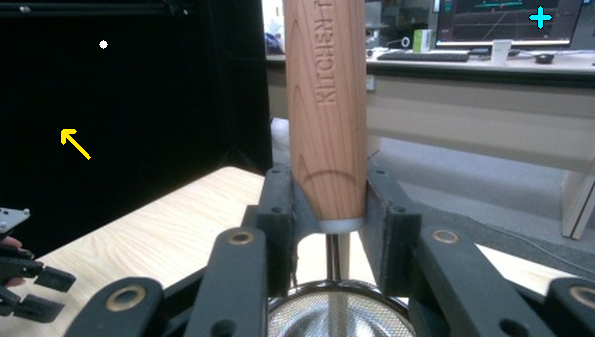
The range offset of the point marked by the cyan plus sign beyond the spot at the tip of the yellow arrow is 37.0cm.
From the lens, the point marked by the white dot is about 101.1cm away.
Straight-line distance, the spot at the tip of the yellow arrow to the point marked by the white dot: 31.5cm.
